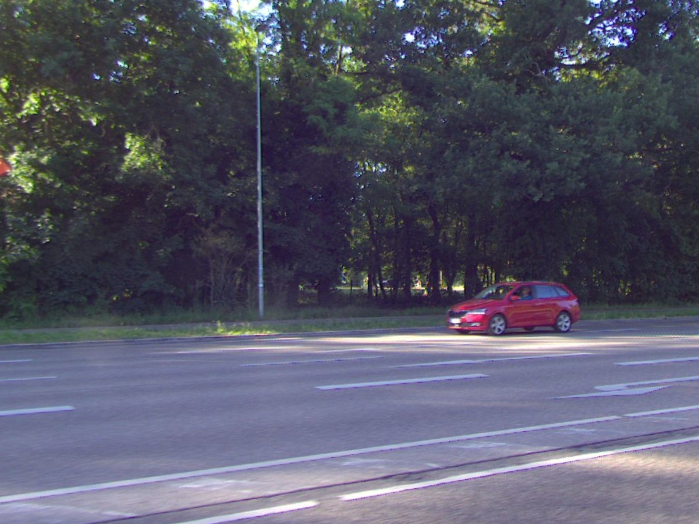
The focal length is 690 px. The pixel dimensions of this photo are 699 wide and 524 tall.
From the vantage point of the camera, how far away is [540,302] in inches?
788

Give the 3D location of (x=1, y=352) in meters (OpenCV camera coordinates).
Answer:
(-7.23, 1.80, 14.19)

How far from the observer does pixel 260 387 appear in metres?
8.87

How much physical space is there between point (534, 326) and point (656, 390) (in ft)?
40.7

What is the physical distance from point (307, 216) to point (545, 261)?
40.8 feet

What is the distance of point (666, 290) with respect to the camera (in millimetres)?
37257

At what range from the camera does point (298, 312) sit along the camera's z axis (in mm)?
25453

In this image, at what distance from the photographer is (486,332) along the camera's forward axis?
18785 millimetres

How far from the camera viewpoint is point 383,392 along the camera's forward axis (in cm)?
867

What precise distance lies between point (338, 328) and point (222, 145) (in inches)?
504

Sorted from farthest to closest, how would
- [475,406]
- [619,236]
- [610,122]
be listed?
[619,236] → [610,122] → [475,406]

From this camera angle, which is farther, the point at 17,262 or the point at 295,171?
the point at 295,171

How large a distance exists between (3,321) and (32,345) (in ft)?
17.7

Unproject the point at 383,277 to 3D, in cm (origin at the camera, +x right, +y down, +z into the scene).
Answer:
(226, 99, 4572)

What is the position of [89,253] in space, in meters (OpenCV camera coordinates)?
(-8.56, -0.28, 22.64)

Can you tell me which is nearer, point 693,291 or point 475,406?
point 475,406

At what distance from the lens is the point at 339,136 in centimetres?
2478

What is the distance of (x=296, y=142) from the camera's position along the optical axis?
27762mm

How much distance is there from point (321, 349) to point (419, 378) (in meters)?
4.70

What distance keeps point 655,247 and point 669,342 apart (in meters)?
21.2

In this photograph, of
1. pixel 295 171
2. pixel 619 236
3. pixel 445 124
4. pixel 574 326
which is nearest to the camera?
pixel 574 326

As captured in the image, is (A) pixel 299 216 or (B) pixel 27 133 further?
(A) pixel 299 216

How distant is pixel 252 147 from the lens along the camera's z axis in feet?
90.4
